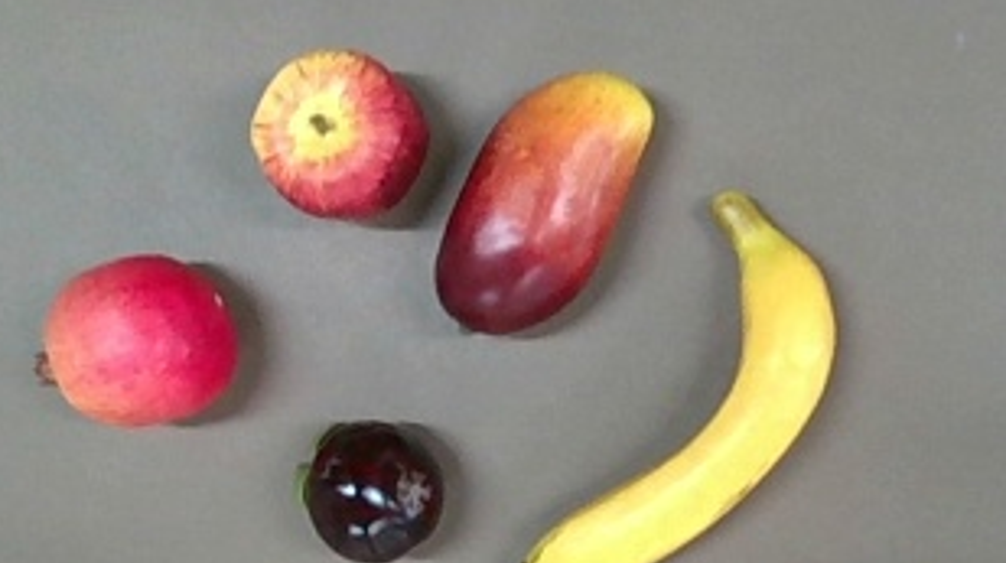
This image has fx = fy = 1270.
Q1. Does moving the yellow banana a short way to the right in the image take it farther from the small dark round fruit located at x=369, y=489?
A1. yes

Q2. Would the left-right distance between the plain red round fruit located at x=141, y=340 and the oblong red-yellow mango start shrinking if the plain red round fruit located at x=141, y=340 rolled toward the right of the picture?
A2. yes

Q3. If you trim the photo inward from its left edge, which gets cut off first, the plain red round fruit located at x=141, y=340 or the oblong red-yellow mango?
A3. the plain red round fruit

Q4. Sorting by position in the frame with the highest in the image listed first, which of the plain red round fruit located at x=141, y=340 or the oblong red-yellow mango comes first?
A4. the oblong red-yellow mango

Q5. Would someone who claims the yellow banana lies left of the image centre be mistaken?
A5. yes

